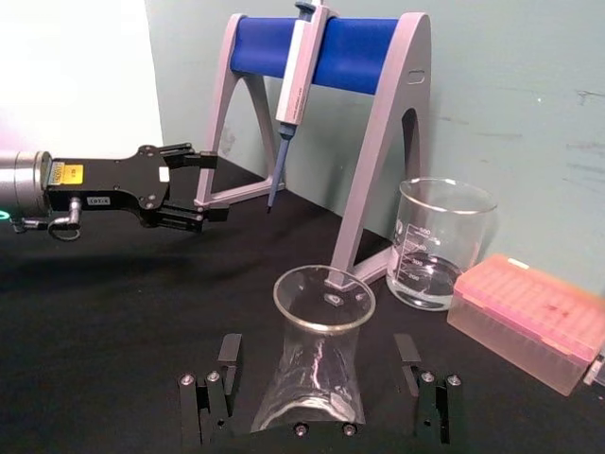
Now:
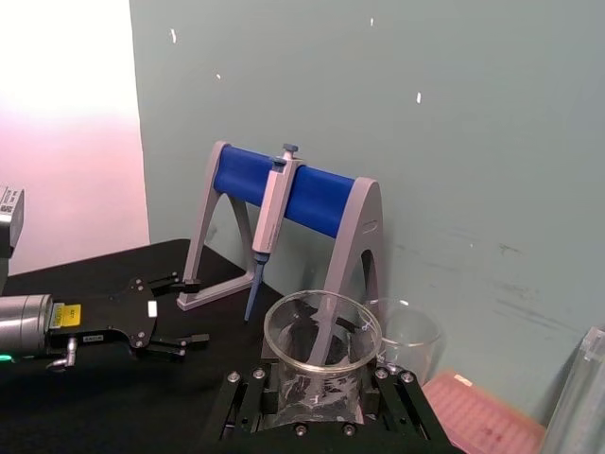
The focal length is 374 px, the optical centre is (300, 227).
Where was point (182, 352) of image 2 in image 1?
[199, 217]
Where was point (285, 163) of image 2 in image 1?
[313, 8]
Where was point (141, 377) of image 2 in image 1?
[157, 265]
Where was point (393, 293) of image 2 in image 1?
[437, 174]
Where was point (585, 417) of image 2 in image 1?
out of view
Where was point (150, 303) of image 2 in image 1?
[162, 168]
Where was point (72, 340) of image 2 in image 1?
[74, 200]
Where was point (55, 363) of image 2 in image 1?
[56, 221]
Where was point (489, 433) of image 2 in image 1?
[553, 309]
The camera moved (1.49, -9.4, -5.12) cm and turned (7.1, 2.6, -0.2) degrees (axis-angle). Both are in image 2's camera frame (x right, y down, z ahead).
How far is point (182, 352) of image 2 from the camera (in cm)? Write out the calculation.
Match in image 1: (199, 217)
Lens distortion: small
With the camera's turn undone = (199, 217) rotated by (-7.1, -2.6, 0.2) degrees = (180, 263)
Shift in y = 263 - 352 = -89 px
Pixels from centre = 263 - 227 = 36 px
Depth = (focal length * move down - pixels from centre * move ahead) / shift = (374 * (-9.4) - 36 * (-5.12)) / (-89) = (-3515.6 - (-184.32)) / (-89) = -3331.28 / (-89) = 37.4 cm
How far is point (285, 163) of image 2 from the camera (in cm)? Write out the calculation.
Match in image 1: (313, 8)
Lens distortion: small
With the camera's turn undone = (313, 8) rotated by (-7.1, -2.6, 0.2) degrees = (296, 66)
Shift in y = 66 - 163 = -97 px
Pixels from centre = 66 - 227 = -161 px
Depth = (focal length * move down - pixels from centre * move ahead) / shift = (374 * (-9.4) - (-161) * (-5.12)) / (-97) = (-3515.6 - 824.32) / (-97) = -4339.92 / (-97) = 44.7 cm
